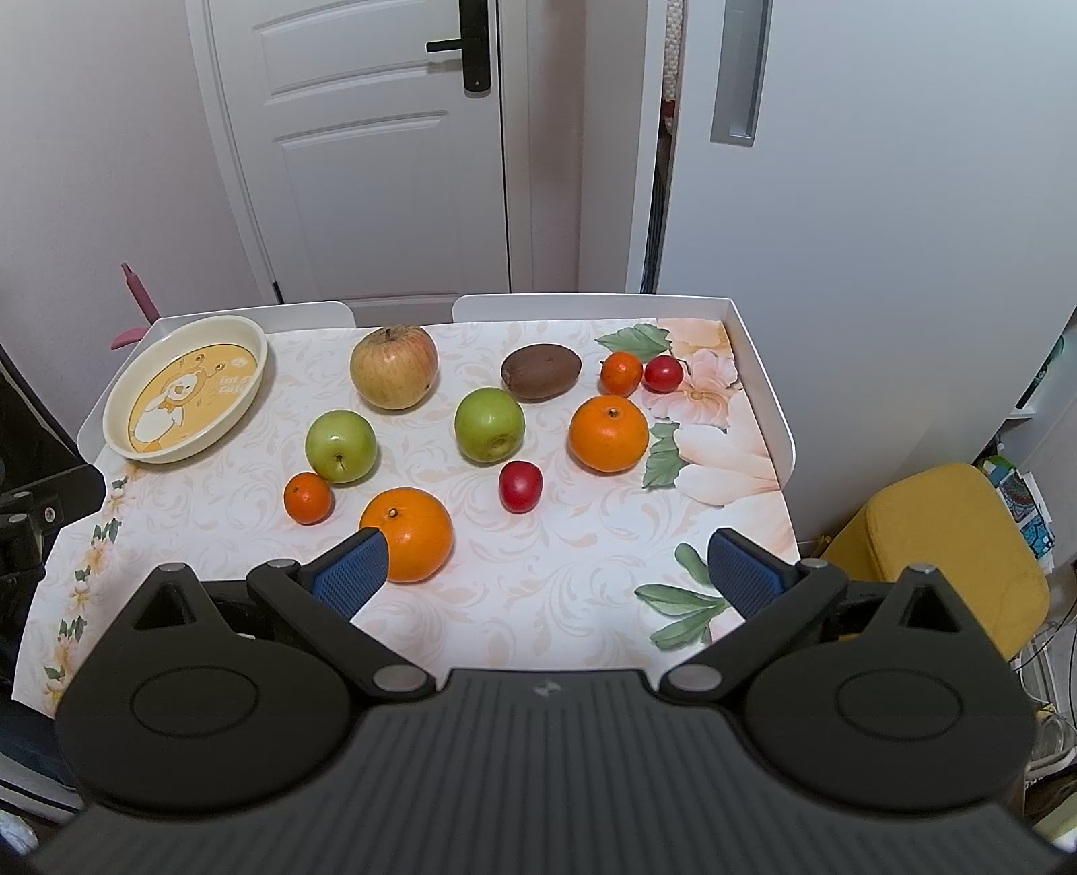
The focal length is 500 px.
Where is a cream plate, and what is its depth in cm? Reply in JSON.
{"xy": [177, 399], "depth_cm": 42.1}
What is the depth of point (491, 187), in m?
1.24
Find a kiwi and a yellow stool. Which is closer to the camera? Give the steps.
Kiwi: at (536, 371), depth ~ 40.5 cm
Yellow stool: at (944, 517), depth ~ 68.8 cm
Comparison: 40.5 < 68.8
Closer: kiwi
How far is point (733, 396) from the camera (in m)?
0.42
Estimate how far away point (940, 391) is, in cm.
67.7
